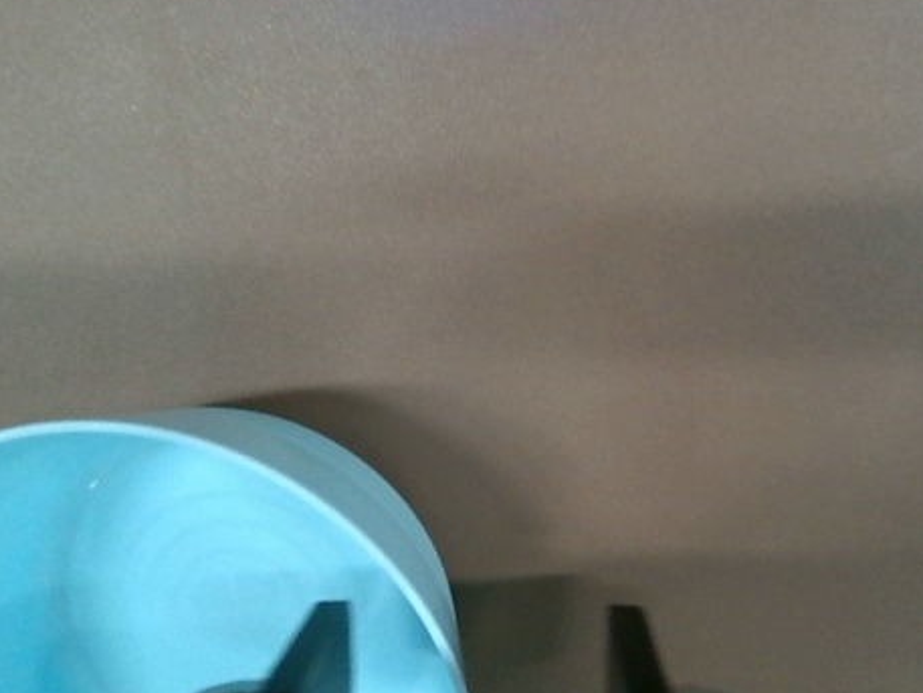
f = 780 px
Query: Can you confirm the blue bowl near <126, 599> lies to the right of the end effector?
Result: No.
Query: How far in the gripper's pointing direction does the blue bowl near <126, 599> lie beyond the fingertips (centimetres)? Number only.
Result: 1.1
